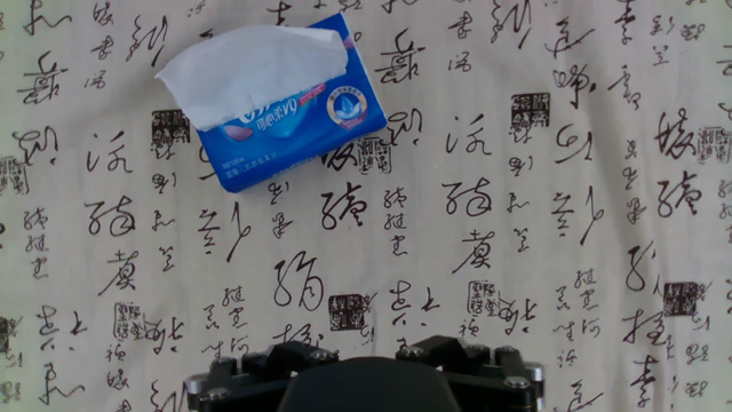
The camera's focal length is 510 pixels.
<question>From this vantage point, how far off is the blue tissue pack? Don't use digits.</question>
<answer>fifteen inches</answer>
